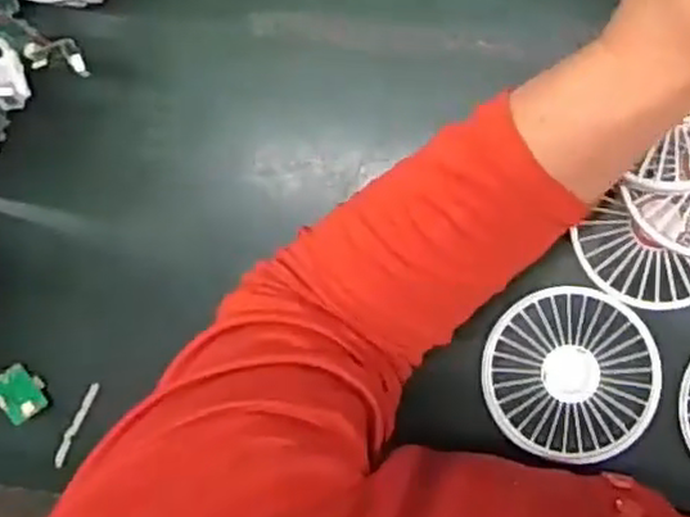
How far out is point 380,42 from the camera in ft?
1.517

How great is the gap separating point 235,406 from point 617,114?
0.167 metres

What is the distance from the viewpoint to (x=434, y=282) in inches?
14.08

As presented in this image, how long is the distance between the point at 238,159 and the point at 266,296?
0.136 m

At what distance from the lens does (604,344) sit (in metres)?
0.422

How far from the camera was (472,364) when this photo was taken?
43.5cm

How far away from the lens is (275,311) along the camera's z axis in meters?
0.365

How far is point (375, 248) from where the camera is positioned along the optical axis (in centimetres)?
35.8

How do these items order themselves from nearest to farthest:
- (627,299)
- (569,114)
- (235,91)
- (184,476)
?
(184,476), (569,114), (627,299), (235,91)

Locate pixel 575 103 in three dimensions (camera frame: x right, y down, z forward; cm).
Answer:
(8.2, -5.6, 29.6)

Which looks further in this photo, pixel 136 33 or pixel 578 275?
pixel 136 33

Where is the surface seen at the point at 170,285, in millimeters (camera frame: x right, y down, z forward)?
(-95, 15, 495)

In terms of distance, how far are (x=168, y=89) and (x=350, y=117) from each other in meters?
0.106

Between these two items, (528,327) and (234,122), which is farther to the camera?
(234,122)

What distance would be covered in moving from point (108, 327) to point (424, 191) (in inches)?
9.33

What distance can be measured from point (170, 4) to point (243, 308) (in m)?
0.209

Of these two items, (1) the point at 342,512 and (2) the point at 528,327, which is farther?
(2) the point at 528,327

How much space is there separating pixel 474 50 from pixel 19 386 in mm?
318

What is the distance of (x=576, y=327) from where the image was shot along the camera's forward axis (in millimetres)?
428

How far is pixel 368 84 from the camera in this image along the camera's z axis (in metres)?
0.467

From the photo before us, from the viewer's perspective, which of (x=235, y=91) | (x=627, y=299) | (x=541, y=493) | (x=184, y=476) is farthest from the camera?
(x=235, y=91)

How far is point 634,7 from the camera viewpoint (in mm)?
277

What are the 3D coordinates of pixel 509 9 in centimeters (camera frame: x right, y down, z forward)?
(8.6, -13.0, 43.5)
